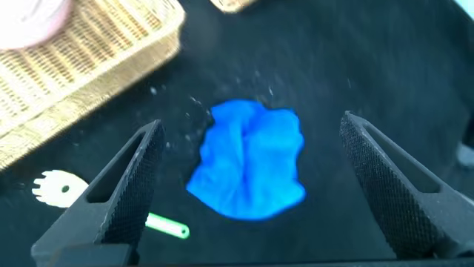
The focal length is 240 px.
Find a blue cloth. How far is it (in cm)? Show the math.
Pixel: (248, 160)
Endpoints: (200, 149), (297, 173)
Span in pixels = √((297 - 200)² + (173 - 149)²) = 100 px
Actual span ≈ 12.9 cm
Distance from the camera = focal length · actual span / span in pixels = 240 · 12.9 / 100 = 31.0 cm
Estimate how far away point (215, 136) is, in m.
0.299
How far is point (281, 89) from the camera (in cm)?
38.7
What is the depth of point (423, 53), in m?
0.499
